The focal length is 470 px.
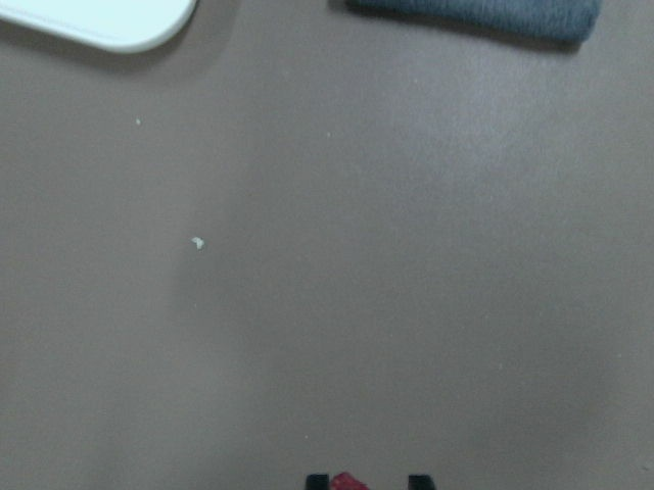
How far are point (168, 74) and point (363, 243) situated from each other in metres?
0.127

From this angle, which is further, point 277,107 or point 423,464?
point 277,107

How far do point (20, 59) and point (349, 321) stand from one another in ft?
0.686

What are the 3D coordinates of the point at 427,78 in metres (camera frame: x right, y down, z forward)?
(0.048, -0.079, 0.226)

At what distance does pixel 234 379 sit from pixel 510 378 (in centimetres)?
12.3

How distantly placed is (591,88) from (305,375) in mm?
189

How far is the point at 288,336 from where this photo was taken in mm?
215

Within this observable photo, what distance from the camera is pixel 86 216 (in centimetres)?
22.5

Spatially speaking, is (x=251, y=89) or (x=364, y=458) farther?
(x=251, y=89)

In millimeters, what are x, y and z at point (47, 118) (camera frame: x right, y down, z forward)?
(-138, -61, 232)

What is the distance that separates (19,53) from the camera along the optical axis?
0.236m

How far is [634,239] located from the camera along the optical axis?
214 mm

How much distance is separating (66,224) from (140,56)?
0.089 meters

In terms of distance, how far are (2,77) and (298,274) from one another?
179 millimetres

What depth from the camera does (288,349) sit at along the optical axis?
214 mm

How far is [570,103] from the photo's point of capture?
22.2 centimetres

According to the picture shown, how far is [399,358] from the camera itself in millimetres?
212

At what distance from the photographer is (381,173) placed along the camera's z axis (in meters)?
0.222

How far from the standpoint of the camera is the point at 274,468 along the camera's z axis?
20.8 centimetres

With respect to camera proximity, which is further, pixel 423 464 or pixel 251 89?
pixel 251 89

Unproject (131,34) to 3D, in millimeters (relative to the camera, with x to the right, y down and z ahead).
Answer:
(-96, -102, 230)
